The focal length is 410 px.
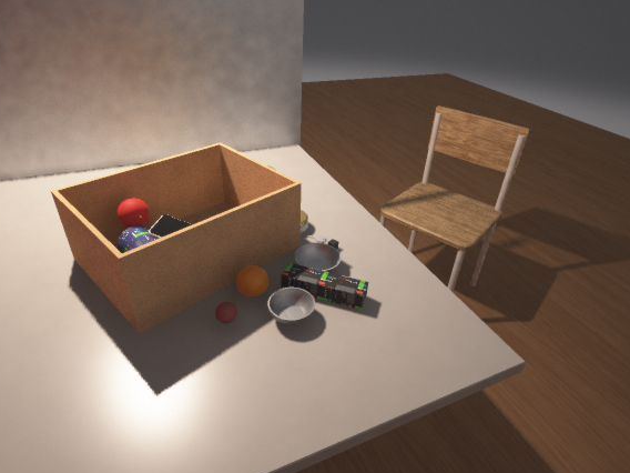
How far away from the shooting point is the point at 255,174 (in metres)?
0.99

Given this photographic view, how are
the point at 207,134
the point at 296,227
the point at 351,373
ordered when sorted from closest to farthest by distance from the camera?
the point at 351,373
the point at 296,227
the point at 207,134

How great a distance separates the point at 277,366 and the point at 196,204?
547 mm

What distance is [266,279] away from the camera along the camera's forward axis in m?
0.83

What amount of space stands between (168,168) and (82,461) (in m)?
0.62

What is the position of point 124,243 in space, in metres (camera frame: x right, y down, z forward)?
(-0.398, 0.015, 0.871)

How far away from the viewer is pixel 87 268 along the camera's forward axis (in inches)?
33.76

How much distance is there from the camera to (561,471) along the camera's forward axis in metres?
1.39

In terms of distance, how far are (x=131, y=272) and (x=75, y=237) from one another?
0.737ft

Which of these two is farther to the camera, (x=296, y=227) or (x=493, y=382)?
(x=296, y=227)

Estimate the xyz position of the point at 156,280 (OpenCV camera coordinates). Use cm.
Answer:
(-27.6, 7.6, 72.8)

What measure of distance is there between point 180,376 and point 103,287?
268 millimetres

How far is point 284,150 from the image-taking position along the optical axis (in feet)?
4.84

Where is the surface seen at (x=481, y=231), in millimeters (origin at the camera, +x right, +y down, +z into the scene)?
(710, -22, 1749)

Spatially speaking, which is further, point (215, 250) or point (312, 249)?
point (312, 249)

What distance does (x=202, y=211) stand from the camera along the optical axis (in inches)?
43.38

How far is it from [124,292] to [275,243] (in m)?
0.33

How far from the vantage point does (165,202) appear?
3.332ft

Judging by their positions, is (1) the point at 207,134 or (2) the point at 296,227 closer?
(2) the point at 296,227

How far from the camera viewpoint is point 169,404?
25.14 inches

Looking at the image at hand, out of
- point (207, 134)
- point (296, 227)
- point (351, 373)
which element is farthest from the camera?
point (207, 134)

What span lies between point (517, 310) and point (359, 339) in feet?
5.15

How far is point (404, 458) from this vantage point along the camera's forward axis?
1.41m
